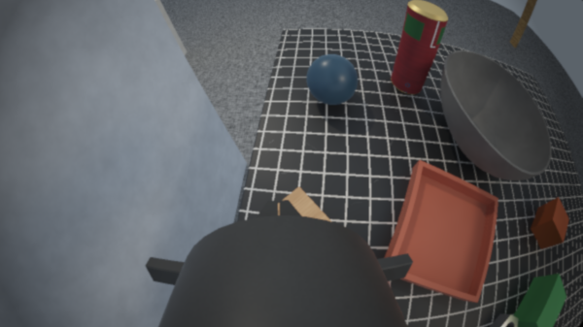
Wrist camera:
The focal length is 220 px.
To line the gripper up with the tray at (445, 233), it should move 19cm to the right and 7cm down.
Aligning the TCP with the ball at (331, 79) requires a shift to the right.
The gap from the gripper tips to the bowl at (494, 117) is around 37cm.
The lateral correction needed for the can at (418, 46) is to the right.
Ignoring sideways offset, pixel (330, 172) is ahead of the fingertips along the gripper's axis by 12cm.
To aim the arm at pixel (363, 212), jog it 9cm to the right and 6cm down.
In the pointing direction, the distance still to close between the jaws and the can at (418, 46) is 13cm.
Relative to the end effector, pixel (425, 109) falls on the right.
